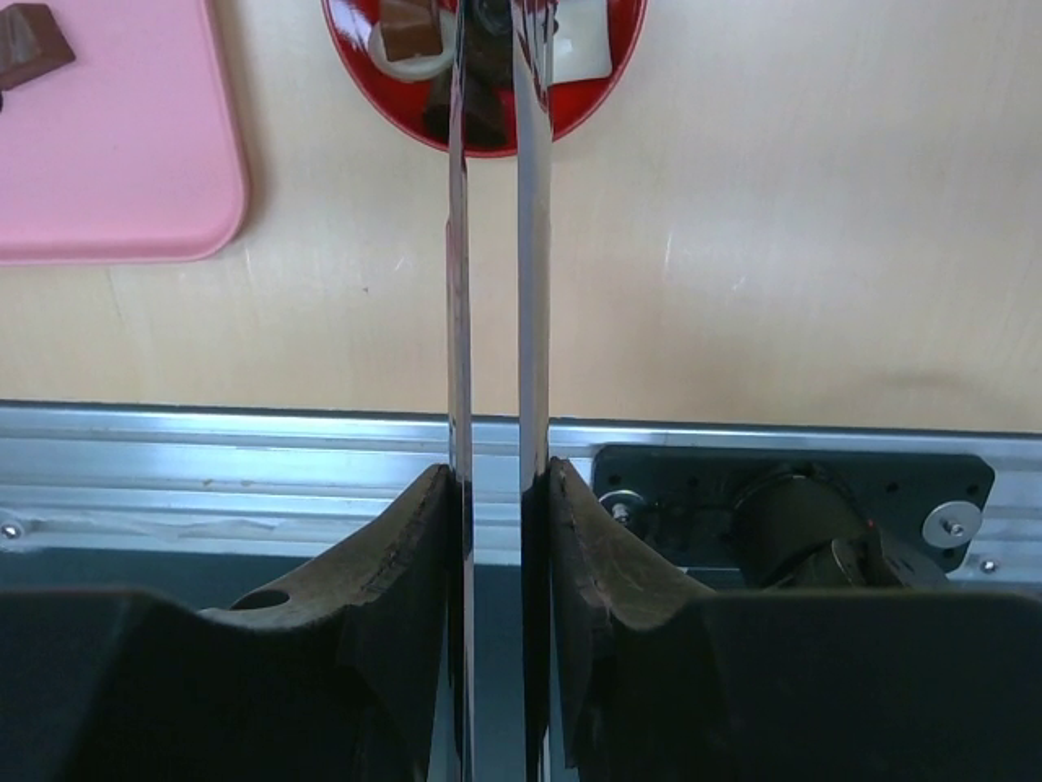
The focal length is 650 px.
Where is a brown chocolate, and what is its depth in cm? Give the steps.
Location: (411, 25)
Edges: (382, 31), (440, 25)
Apparent size = sqrt((440 - 382)^2 + (31 - 25)^2) = 58 px
True size: about 2.0 cm
Depth = focal length * true size / apparent size = 650 * 2.0 / 58 = 22.4 cm
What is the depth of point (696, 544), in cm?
34.8
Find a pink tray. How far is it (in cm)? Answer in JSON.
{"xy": [121, 162], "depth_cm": 26.9}
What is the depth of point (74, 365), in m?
0.314
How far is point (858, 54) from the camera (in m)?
0.244
